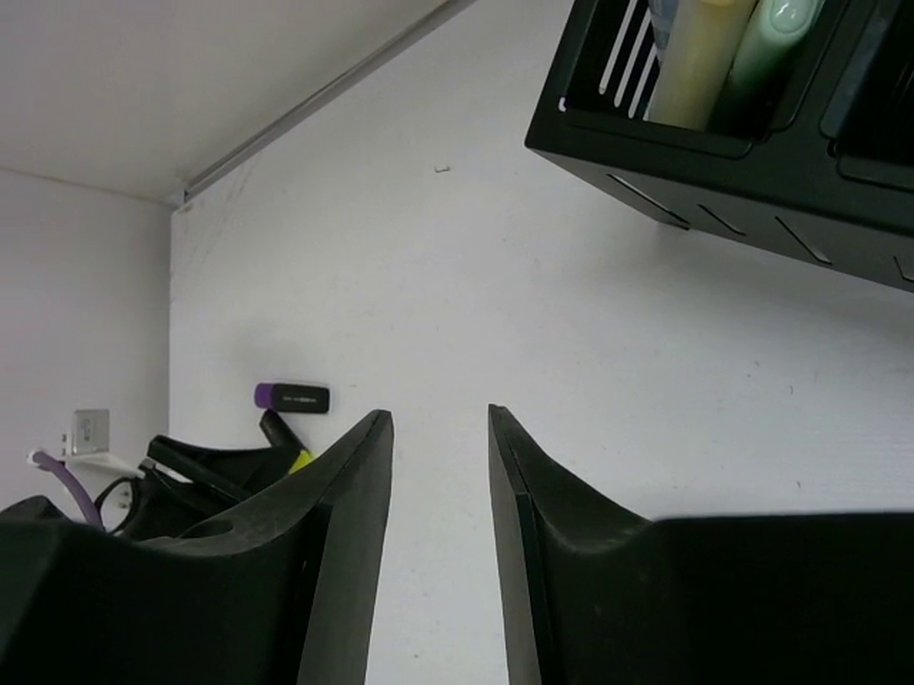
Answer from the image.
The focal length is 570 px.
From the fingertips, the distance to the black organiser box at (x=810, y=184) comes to 116mm.
